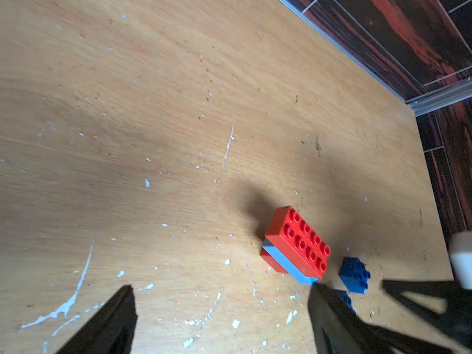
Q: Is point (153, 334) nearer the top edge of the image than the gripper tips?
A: no
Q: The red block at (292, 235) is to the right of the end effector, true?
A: yes
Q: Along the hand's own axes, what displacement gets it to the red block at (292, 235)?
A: right: 0.067 m / down: 0.054 m / forward: 0.093 m
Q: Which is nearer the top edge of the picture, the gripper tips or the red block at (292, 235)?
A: the red block at (292, 235)
